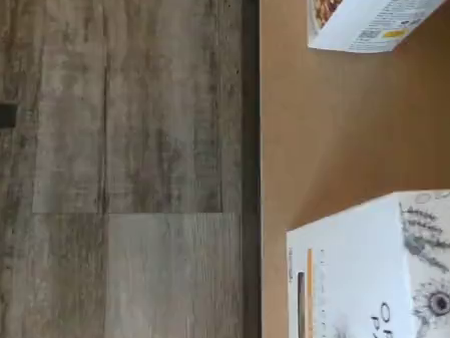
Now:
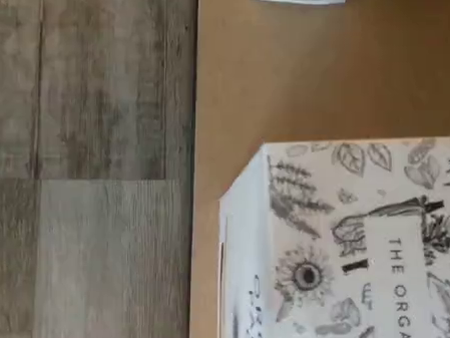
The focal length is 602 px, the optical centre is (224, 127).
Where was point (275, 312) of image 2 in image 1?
[414, 334]
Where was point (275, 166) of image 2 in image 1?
[406, 212]
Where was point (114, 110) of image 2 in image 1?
[174, 149]
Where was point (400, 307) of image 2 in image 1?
out of view
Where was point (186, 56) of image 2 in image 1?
[238, 98]
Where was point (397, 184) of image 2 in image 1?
out of view
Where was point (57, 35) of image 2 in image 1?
[120, 79]
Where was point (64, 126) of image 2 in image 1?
[128, 164]
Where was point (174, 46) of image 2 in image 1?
[227, 88]
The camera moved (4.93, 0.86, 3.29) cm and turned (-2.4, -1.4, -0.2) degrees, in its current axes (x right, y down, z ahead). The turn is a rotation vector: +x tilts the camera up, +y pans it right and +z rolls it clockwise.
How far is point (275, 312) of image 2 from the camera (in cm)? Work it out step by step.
In image 1: (414, 334)
Lens distortion: small
Corrected for the turn = (414, 334) rotated by (2.4, 1.4, 0.2) degrees = (427, 308)
Parallax in x = 427 − 275 = 152 px
Pixels from centre = 427 − 224 = 203 px
Depth = (focal length × move right − pixels from centre × move ahead) ÷ parallax = (602 × 4.93 − 203 × 3.29) ÷ 152 = (2967.86 − 667.87) ÷ 152 = 2299.99 ÷ 152 = 15.1 cm
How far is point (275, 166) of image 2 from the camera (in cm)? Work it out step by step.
In image 1: (406, 212)
Lens distortion: small
Corrected for the turn = (406, 212) rotated by (2.4, 1.4, 0.2) degrees = (421, 188)
Parallax in x = 421 − 275 = 146 px
Pixels from centre = 421 − 224 = 197 px
Depth = (focal length × move right − pixels from centre × move ahead) ÷ parallax = (602 × 4.93 − 197 × 3.29) ÷ 146 = (2967.86 − 648.13) ÷ 146 = 2319.73 ÷ 146 = 15.9 cm
